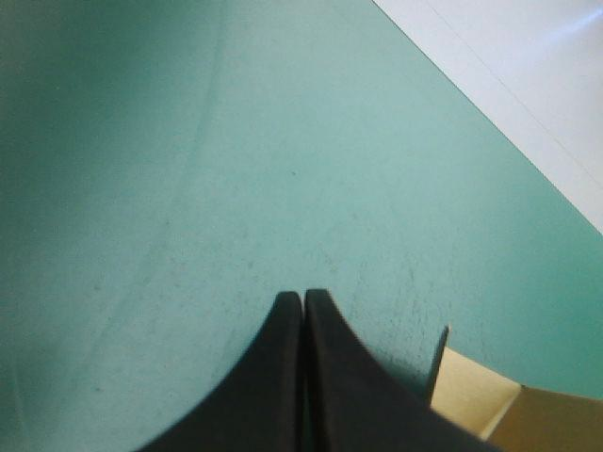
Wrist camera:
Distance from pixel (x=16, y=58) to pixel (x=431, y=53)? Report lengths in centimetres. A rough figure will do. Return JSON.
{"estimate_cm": 45}
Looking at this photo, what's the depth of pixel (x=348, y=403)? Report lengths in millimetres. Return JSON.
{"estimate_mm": 70}
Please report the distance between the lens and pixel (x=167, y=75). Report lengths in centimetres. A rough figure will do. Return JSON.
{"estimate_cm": 33}
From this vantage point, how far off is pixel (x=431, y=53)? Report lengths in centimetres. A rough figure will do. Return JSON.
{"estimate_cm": 57}
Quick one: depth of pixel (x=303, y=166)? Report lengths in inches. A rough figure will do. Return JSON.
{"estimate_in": 15}
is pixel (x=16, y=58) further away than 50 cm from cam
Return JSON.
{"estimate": false}
